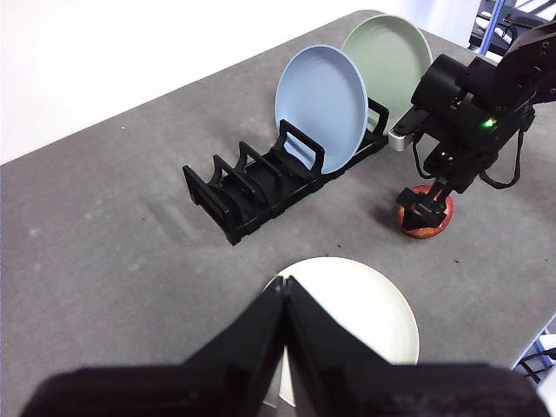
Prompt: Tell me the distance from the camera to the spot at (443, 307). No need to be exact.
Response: 52 cm

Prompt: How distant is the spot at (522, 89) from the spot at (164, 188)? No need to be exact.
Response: 53 cm

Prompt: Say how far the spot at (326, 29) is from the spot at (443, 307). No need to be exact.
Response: 80 cm

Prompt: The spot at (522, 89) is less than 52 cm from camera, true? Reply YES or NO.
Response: YES

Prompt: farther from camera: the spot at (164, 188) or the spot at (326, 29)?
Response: the spot at (326, 29)

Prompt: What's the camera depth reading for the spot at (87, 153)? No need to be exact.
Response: 74 cm

